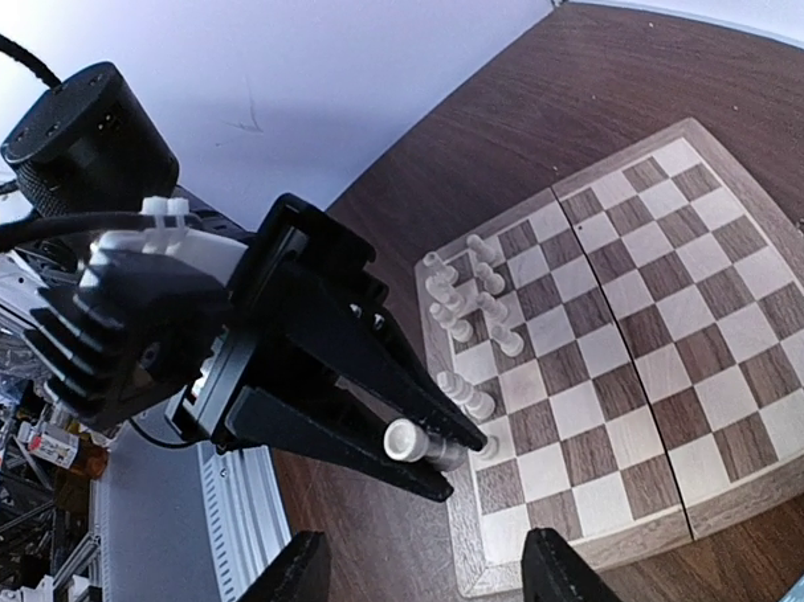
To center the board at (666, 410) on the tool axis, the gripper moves 0.139 m right and 0.054 m down.
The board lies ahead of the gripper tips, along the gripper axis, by 0.122 m.
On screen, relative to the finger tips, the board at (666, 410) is higher.
